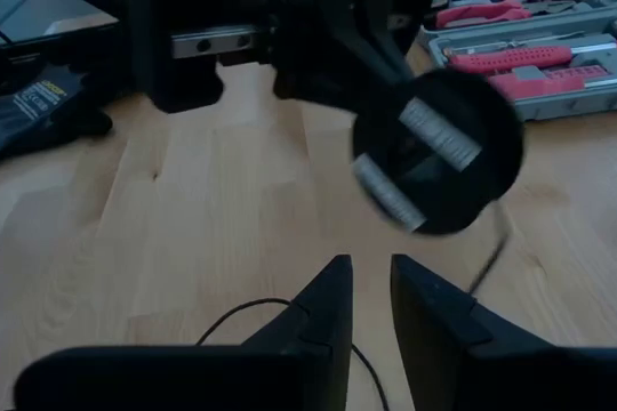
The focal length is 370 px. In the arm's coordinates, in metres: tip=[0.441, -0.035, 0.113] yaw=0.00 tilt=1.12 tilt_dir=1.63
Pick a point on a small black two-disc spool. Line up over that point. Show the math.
Small black two-disc spool: pixel (438, 130)
Spot straight below the gripper: (381, 389)
Gap right in the image: about 0.030 m
Gap up in the image: about 0.061 m
Image right, in the arm's axes = (cos(yaw), sin(yaw)) = (cos(0.00), sin(0.00)) = (1.000, 0.000)
Image up, in the arm's axes = (-sin(yaw), cos(yaw)) = (0.000, 1.000)
Move = gap right * image right + gap up * image up = 0.030 * (1.000, 0.000) + 0.061 * (0.000, 1.000) = (0.030, 0.061) m
Goal = tip + move = (0.441, -0.035) + (0.030, 0.061) = (0.471, 0.026) m
Length of the move = sqrt(0.030^2 + 0.061^2) = 0.068 m
Lined up to begin with (within 0.02 m)? 0.068 >= 0.02, so no
